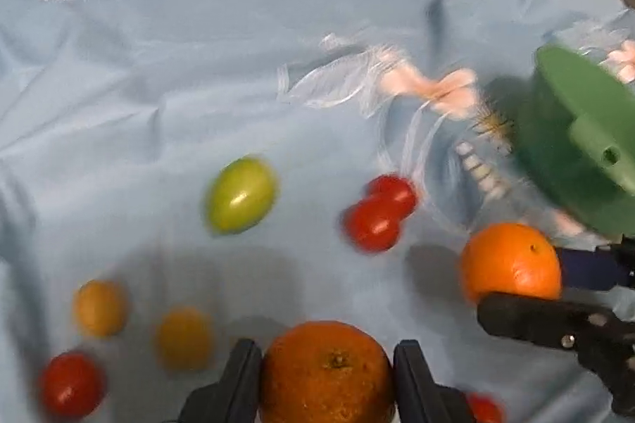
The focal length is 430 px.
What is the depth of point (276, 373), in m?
0.111
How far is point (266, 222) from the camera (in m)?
0.234
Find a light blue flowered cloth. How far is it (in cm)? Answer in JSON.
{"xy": [106, 79], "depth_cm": 23.4}
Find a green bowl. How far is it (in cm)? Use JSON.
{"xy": [604, 150], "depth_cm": 24.2}
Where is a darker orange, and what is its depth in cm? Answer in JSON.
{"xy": [327, 388], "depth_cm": 10.6}
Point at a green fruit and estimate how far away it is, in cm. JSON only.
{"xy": [240, 193], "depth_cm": 21.0}
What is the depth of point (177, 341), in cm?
16.6
